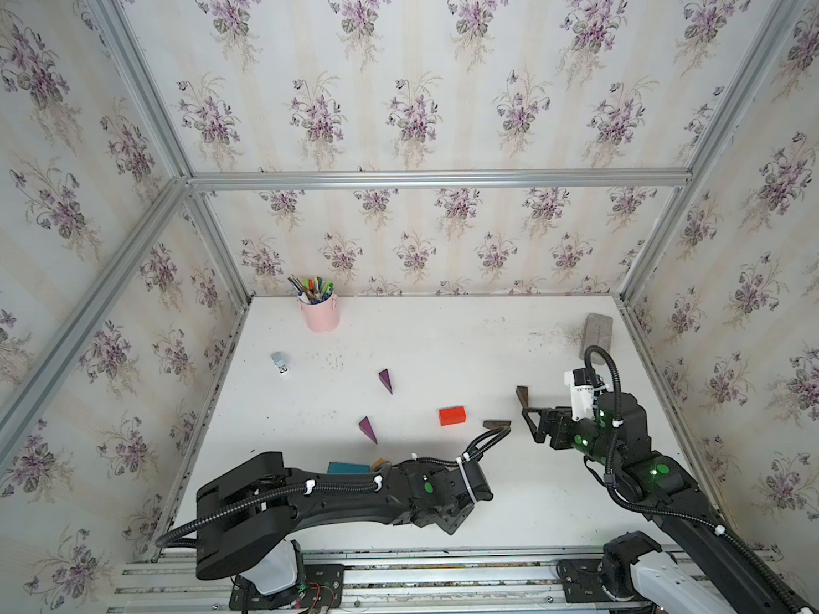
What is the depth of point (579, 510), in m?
0.832
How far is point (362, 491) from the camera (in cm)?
50.8
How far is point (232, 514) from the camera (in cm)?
39.7
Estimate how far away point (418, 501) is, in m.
0.556
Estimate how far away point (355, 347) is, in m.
1.100
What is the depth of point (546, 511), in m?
0.837
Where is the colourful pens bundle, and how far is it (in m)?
(315, 290), 1.082 m
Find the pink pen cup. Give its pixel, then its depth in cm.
(320, 316), 108.2 cm
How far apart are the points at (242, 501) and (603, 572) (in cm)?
66.0
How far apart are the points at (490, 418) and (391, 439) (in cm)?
23.8
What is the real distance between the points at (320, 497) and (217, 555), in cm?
11.2
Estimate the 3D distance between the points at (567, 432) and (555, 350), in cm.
43.3
